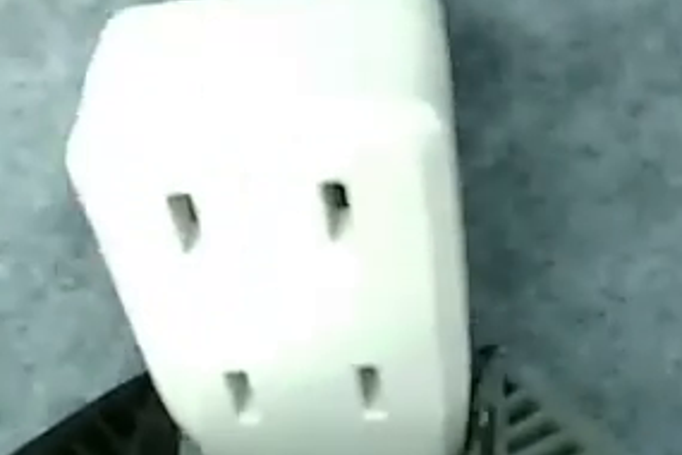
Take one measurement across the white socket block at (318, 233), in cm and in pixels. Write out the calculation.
True size ~ 3.0 cm
Endpoints: (103, 251), (461, 222)
Size in pixels = sqrt((461 - 103)**2 + (251 - 222)**2) = 359 px
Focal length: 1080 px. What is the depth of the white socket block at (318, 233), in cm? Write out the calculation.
Distance = focal length * true size / size in pixels = 1080 * 3.0 / 359 = 9.0 cm
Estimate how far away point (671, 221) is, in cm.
11.5
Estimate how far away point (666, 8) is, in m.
0.099
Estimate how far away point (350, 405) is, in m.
0.105
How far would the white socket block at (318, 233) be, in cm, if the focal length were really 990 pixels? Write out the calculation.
Distance = focal length * true size / size in pixels = 990 * 3.0 / 359 = 8.3 cm
